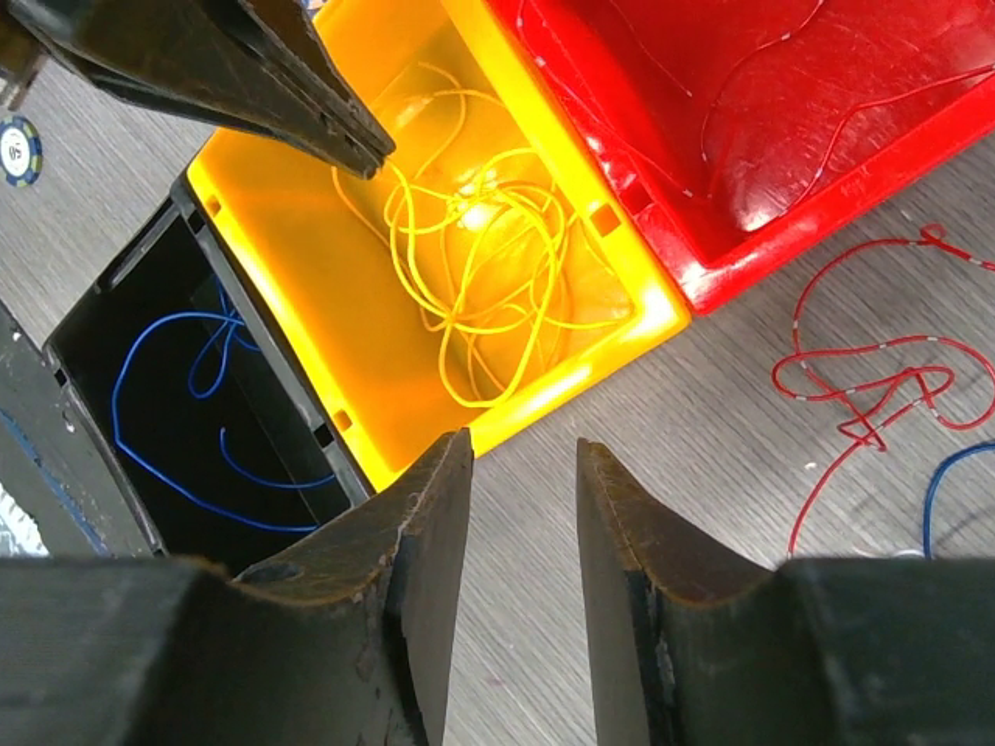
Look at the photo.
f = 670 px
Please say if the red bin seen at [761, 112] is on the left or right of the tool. right
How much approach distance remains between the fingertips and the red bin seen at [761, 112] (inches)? 5.2 in
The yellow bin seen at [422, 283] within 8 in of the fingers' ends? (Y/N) Y
